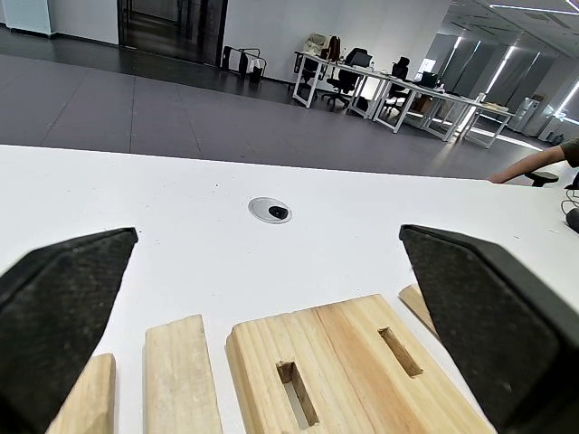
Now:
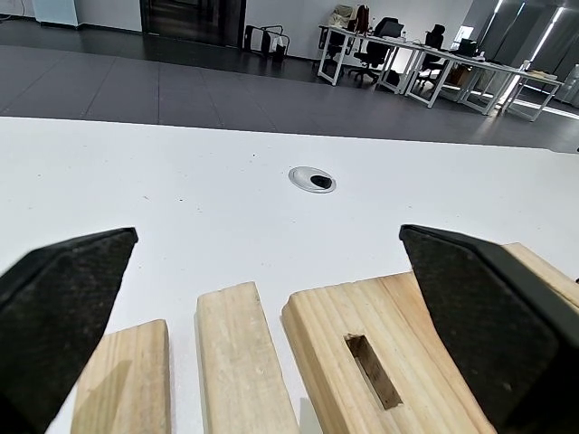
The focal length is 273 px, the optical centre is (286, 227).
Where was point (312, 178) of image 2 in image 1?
[270, 209]
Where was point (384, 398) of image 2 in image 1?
[309, 418]
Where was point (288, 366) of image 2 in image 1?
[227, 393]
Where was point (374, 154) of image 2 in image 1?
[331, 184]
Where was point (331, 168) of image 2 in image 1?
[289, 199]
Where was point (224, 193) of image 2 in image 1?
[184, 224]
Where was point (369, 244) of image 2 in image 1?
[317, 273]
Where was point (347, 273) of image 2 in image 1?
[293, 302]
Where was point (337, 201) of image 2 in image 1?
[290, 232]
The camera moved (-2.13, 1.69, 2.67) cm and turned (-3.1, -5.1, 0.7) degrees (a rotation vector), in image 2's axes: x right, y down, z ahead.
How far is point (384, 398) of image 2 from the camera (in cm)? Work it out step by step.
Same point in image 1: (309, 418)
Lens distortion: small
With the camera's turn undone = (309, 418) rotated by (3.1, 5.1, -0.7) degrees = (335, 398)
Parallax in x = 335 - 384 = -49 px
Pixels from centre = 335 - 286 = 49 px
Depth = (focal length * move right - pixels from centre * move ahead) / parallax = (273 * (-2.13) - 49 * 2.67) / (-49) = (-581.49 - 130.83) / (-49) = -712.32 / (-49) = 14.5 cm
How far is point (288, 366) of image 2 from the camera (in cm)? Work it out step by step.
Same point in image 1: (227, 393)
Lens distortion: small
With the camera's turn undone = (227, 393) rotated by (3.1, 5.1, -0.7) degrees = (255, 372)
Parallax in x = 255 - 288 = -33 px
Pixels from centre = 255 - 286 = -31 px
Depth = (focal length * move right - pixels from centre * move ahead) / parallax = (273 * (-2.13) - (-31) * 2.67) / (-33) = (-581.49 - (-82.77)) / (-33) = -498.72 / (-33) = 15.1 cm
